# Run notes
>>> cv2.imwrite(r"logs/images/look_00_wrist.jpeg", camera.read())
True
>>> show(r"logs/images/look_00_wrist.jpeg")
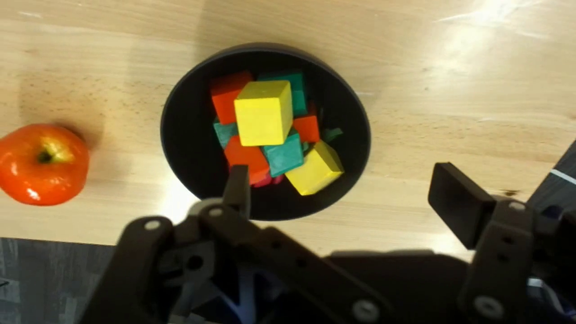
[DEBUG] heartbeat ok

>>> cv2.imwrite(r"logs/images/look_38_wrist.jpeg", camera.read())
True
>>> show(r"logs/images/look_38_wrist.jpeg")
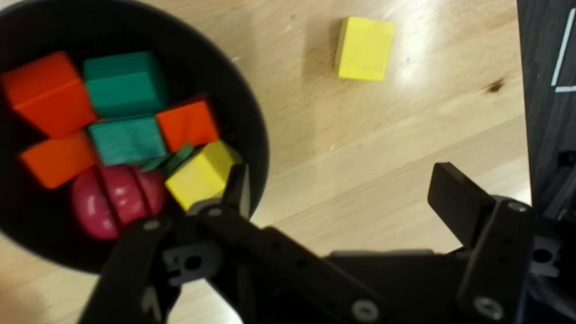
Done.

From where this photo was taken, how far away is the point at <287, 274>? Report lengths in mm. Approximately 79 mm.
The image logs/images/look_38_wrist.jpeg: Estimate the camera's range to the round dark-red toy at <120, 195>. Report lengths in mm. It's about 211 mm away.
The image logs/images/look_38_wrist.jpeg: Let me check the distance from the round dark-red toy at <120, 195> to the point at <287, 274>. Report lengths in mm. Somewhere around 170 mm.
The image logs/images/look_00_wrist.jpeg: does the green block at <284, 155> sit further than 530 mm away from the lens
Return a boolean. False
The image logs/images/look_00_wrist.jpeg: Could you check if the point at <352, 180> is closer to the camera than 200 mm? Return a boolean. False
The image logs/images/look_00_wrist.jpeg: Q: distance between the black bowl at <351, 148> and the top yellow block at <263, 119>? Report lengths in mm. Close to 90 mm.
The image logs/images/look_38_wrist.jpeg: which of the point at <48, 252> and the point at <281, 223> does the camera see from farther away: The point at <281, 223> is the more distant one.
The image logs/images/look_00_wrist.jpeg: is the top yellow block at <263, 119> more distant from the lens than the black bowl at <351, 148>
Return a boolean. False
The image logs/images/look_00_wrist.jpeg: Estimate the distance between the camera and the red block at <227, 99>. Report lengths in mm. About 257 mm.
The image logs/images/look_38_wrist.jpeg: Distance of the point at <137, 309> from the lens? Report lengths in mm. Close to 73 mm.
